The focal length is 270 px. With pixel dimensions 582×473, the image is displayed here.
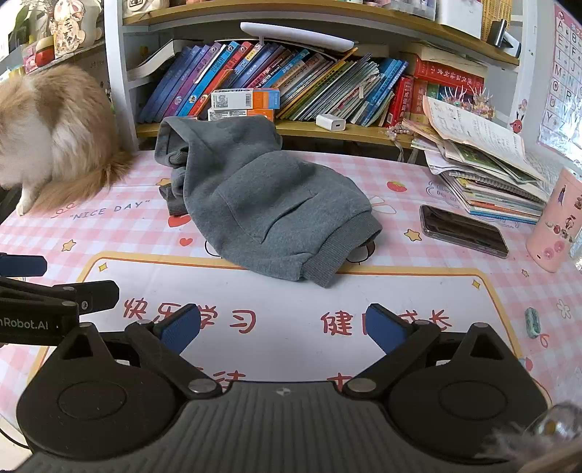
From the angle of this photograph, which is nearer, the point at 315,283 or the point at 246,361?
the point at 246,361

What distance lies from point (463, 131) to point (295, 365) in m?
0.53

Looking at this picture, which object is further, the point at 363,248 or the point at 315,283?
the point at 363,248

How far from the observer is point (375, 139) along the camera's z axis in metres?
0.54

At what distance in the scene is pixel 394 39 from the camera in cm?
47.9

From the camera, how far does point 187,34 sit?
0.55m

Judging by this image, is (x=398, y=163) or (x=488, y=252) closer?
(x=488, y=252)

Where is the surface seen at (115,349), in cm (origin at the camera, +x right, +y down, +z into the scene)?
(-5.7, 3.7, 7.5)

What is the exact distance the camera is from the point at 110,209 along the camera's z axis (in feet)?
1.22

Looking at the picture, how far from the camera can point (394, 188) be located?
0.44m

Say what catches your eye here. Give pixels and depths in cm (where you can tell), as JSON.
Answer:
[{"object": "bookshelf", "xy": [309, 127], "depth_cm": 55.2}, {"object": "phone", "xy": [462, 231], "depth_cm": 33.7}, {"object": "pink cup", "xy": [555, 226]}, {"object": "grey hoodie", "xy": [266, 204], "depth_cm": 32.3}]

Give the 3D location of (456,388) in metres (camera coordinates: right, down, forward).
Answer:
(0.042, 0.035, 0.047)

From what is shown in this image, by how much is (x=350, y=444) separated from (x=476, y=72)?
0.78 m

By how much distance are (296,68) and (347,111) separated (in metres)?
0.15

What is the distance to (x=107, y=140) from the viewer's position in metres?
0.44

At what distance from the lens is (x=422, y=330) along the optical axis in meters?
0.08

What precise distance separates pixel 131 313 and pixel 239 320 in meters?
0.11

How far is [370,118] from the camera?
576 mm
